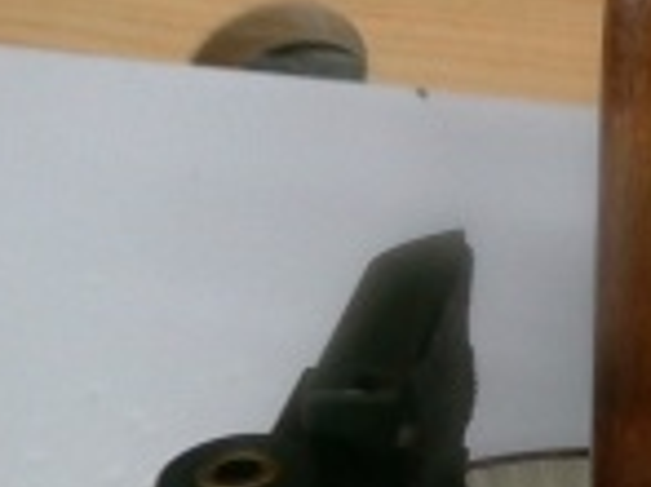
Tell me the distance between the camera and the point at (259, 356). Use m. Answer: about 0.206m
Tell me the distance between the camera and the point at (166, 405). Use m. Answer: about 0.206m
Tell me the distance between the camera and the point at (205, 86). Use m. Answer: about 0.244m
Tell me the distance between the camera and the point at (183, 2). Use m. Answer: about 0.290m
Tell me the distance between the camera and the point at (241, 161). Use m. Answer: about 0.230m
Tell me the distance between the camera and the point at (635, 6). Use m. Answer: about 0.062m
